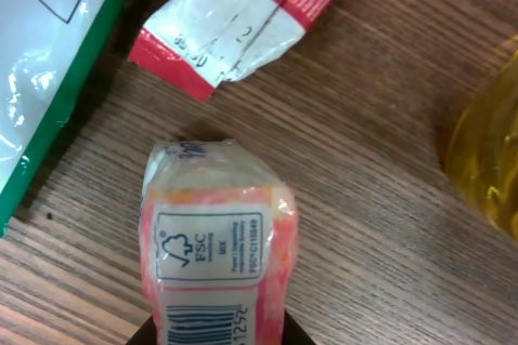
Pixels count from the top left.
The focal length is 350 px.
Input: Work out where to send the fingers, relative to themselves, to reach the package at pixel x=219, y=212. No need to be exact. Don't use digits.
Output: zero inches left, then two inches up, then one inch back
